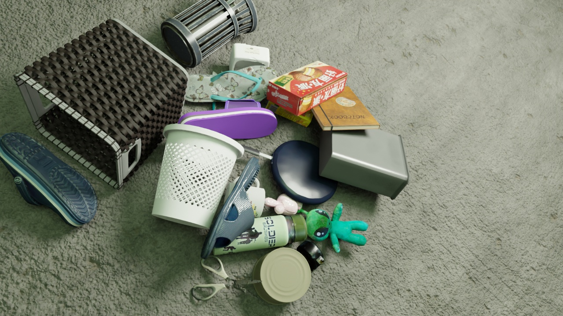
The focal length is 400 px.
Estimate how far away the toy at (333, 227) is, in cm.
105.4
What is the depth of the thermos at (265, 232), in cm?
97.9
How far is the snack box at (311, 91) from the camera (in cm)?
114.0
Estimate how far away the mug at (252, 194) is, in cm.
101.3
